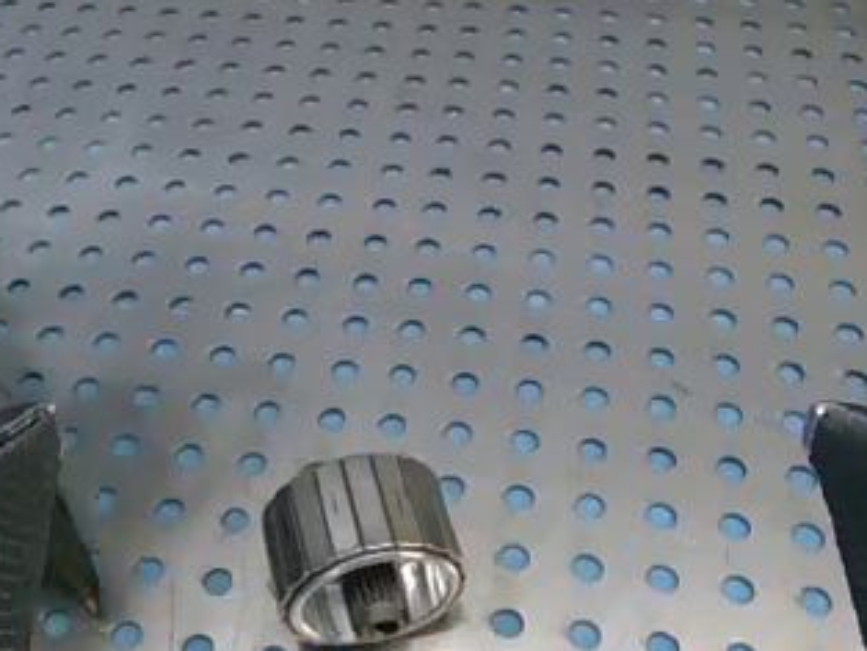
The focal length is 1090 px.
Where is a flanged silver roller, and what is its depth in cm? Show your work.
Pixel: (360, 536)
Opposite edges: (270, 570), (451, 531)
Apparent size = √((451 − 270)² + (570 − 531)²) = 185 px
Actual size ≈ 3.3 cm
Distance = focal length × actual size ÷ apparent size = 1090 × 3.3 ÷ 185 = 19.4 cm
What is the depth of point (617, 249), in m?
0.286
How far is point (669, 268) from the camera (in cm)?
28.2
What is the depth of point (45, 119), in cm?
33.7
